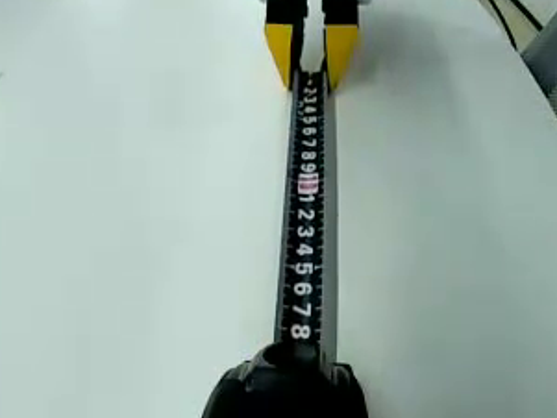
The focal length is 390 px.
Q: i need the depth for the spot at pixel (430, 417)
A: 6.0 in
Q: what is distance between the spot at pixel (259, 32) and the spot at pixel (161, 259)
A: 9.5 in
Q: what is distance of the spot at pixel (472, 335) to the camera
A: 6.8 in
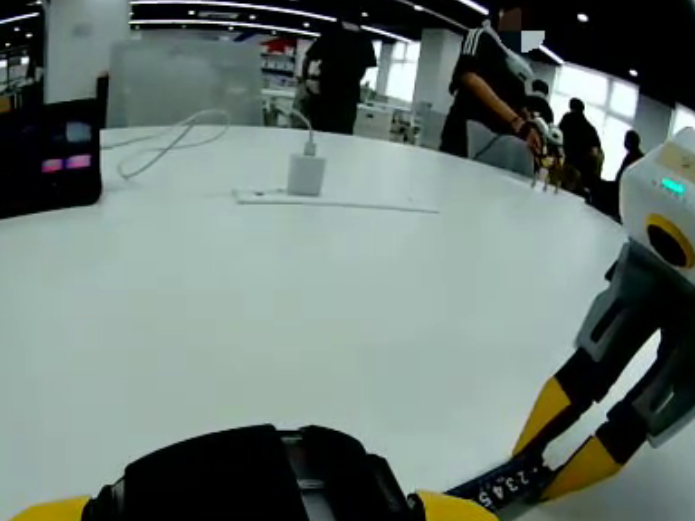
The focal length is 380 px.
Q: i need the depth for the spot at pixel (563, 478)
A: 6.0 in
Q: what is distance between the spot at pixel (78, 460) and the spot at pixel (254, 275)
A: 7.9 in
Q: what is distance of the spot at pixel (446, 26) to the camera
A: 201.9 in
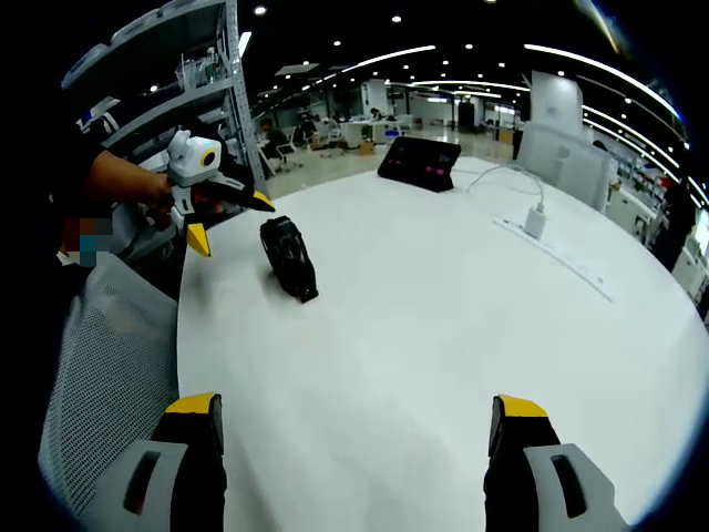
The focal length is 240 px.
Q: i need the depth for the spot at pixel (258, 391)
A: 7.9 in
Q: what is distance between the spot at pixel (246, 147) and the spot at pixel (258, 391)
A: 41.7 in
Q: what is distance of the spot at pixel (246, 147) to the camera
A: 33.9 in
